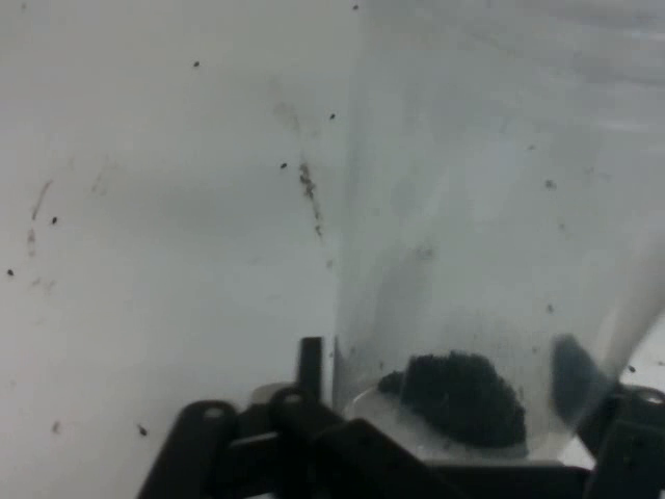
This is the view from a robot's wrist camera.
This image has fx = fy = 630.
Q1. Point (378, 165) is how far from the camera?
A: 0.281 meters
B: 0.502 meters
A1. A

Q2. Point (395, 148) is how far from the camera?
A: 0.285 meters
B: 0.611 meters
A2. A

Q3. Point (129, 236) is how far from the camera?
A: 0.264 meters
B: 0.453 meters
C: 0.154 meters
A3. A

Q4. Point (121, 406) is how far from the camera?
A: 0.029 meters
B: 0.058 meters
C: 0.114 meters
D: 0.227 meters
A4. D

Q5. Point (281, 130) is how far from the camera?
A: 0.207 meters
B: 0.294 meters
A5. B

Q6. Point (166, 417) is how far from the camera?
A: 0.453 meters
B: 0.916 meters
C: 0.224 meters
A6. C

